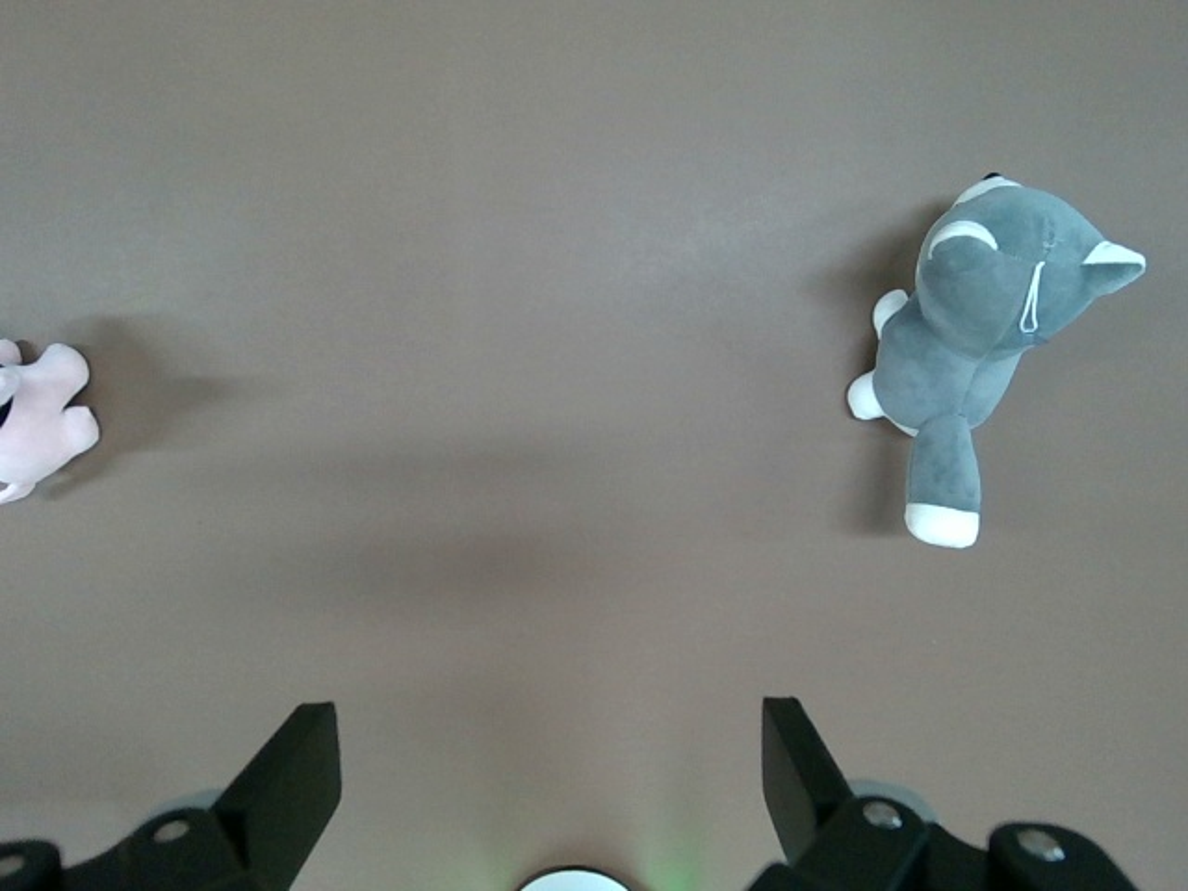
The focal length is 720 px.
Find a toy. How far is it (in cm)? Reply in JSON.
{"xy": [43, 435], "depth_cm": 58.6}
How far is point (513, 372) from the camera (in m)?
0.63
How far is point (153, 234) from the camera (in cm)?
60.9
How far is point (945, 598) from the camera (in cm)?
65.7
